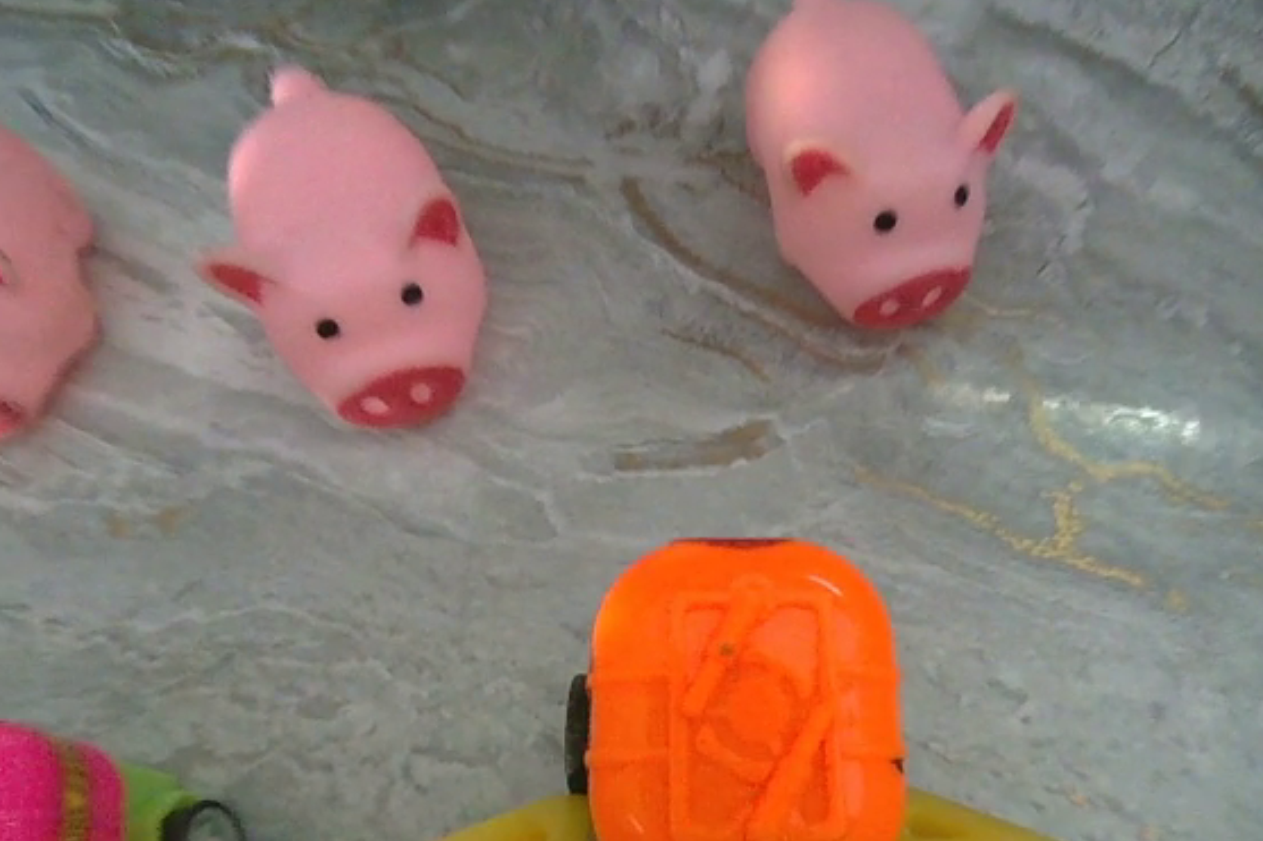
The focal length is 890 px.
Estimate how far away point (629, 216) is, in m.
0.143
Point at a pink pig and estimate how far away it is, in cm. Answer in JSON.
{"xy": [869, 150], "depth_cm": 11.5}
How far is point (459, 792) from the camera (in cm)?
11.4
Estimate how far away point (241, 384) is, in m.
0.135
